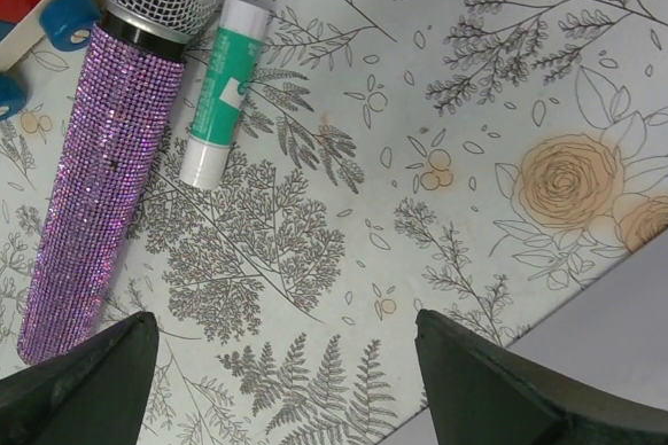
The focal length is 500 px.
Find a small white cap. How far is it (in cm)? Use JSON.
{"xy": [203, 159], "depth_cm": 22.6}
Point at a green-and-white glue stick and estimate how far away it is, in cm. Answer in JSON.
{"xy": [241, 31], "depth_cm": 20.6}
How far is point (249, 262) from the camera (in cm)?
25.4
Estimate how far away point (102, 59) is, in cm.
20.0
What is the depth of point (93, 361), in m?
0.102
